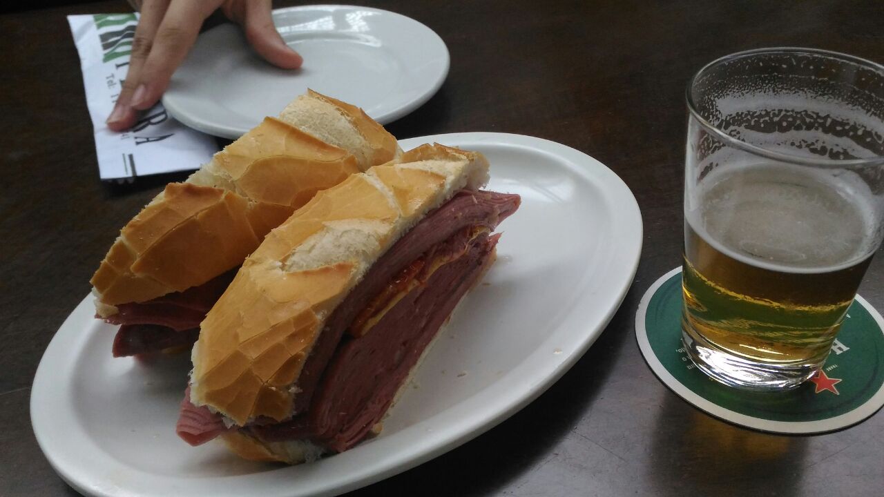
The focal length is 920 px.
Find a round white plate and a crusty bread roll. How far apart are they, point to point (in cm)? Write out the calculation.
Round white plate: at (330, 66), depth: about 53.8 cm
Crusty bread roll: at (237, 200), depth: about 33.5 cm
Gap across the image: about 8.9 cm
Depth gap = 53.8 - 33.5 = 20.3 cm
Total distance = sqrt(gap across the image^2 + depth gap^2) = sqrt(8.9^2 + 20.3^2) = 22.2 cm
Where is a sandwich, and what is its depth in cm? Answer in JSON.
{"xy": [341, 306], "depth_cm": 29.2}
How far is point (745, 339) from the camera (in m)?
0.288
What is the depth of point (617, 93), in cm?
50.0
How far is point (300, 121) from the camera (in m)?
0.367
